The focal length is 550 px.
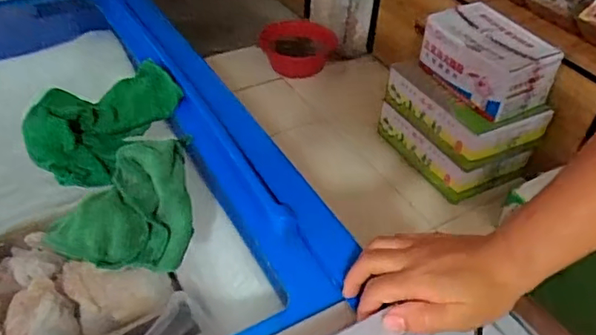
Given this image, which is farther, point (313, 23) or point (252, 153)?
point (313, 23)

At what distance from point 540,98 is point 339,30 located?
1013 mm

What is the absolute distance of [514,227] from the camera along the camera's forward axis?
1.377ft

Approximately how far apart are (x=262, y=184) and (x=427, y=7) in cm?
165.8

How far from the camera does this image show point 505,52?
4.736ft

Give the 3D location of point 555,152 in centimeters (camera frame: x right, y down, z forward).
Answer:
(72.5, -4.3, 155.8)

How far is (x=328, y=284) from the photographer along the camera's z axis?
1.641 ft

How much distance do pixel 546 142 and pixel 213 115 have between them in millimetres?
1198

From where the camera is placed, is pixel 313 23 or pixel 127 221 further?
pixel 313 23

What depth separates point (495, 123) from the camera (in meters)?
1.482

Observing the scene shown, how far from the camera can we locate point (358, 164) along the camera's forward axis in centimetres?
176.5

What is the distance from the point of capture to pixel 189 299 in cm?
78.3

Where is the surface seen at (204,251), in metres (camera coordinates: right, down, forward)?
(-0.115, 0.104, 0.684)

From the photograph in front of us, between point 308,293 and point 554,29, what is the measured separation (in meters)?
1.285

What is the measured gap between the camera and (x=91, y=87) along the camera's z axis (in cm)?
92.8

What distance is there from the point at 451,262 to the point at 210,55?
184.9 centimetres

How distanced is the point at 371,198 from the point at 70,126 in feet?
3.661

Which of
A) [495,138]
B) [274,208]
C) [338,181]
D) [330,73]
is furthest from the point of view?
[330,73]

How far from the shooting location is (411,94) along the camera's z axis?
1.619 metres

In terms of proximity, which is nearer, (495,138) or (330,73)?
(495,138)

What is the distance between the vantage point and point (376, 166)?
177.5cm

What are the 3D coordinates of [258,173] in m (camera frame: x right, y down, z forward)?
(-0.042, 0.006, 0.580)

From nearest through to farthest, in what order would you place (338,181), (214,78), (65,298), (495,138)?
(214,78)
(65,298)
(495,138)
(338,181)
